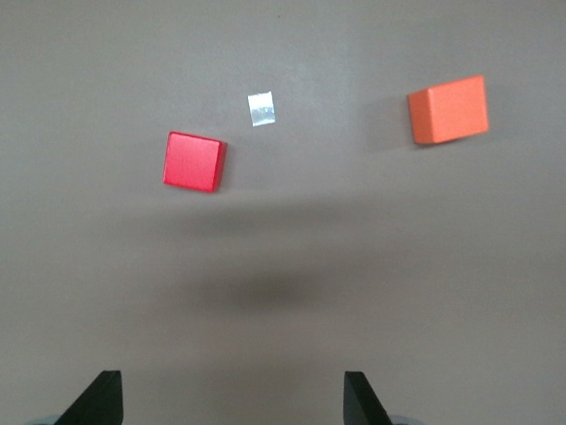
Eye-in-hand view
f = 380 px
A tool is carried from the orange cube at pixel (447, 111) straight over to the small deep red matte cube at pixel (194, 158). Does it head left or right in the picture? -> left
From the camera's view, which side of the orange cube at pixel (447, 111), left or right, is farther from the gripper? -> right
